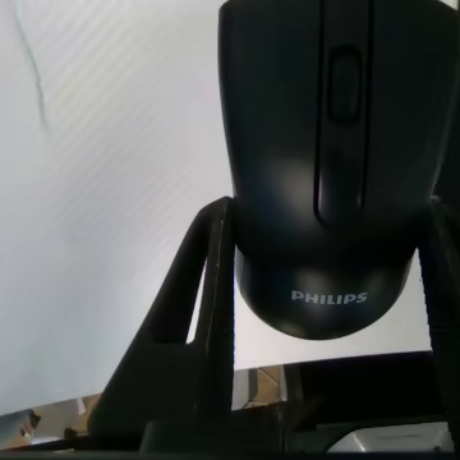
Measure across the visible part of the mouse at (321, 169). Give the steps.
Physical size ~ 5.2 cm
Opposite edges: (230, 169), (438, 169)
Size in pixels = 438 - 230 = 208 px
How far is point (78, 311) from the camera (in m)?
0.262
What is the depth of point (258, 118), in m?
0.094
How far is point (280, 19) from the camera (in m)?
0.088
